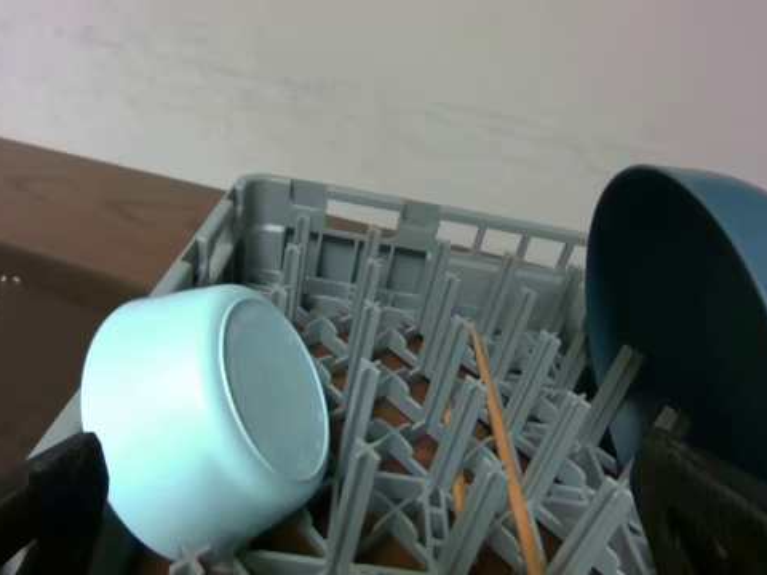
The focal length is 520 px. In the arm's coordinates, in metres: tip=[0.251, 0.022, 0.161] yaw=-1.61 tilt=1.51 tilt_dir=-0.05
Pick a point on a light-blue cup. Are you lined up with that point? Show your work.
Light-blue cup: pixel (208, 417)
Spot straight below the gripper: below the image
Offset right in the image ≈ -0.048 m
Offset up in the image ≈ 0.070 m
Image right, in the arm's axes = (cos(yaw), sin(yaw)) = (cos(-1.61), sin(-1.61)) = (-0.039, -0.999)
Image up, in the arm's axes = (-sin(yaw), cos(yaw)) = (0.999, -0.039)
Move = offset right × image right + offset up × image up = -0.048 × (-0.039, -0.999) + 0.070 × (0.999, -0.039) = (0.072, 0.045) m
Goal = tip + move = (0.251, 0.022) + (0.072, 0.045) = (0.323, 0.067) m
Distance to move = √(0.072² + 0.045²) = 0.085 m
Lined up (within 0.02 m)? 0.085 ≥ 0.02, so no
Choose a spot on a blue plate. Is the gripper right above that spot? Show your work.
Blue plate: pixel (708, 320)
Spot straight below the gripper: below the image
Offset right in the image ≈ 0.193 m
Offset up in the image ≈ 0.175 m
Image right, in the arm's axes = (cos(yaw), sin(yaw)) = (cos(-1.61), sin(-1.61)) = (-0.039, -0.999)
Image up, in the arm's axes = (-sin(yaw), cos(yaw)) = (0.999, -0.039)
Move = offset right × image right + offset up × image up = 0.193 × (-0.039, -0.999) + 0.175 × (0.999, -0.039) = (0.167, -0.200) m
Goal = tip + move = (0.251, 0.022) + (0.167, -0.200) = (0.418, -0.178) m
Distance to move = √(0.167² + (-0.200)²) = 0.261 m
Lined up (within 0.02 m)? 0.261 ≥ 0.02, so no
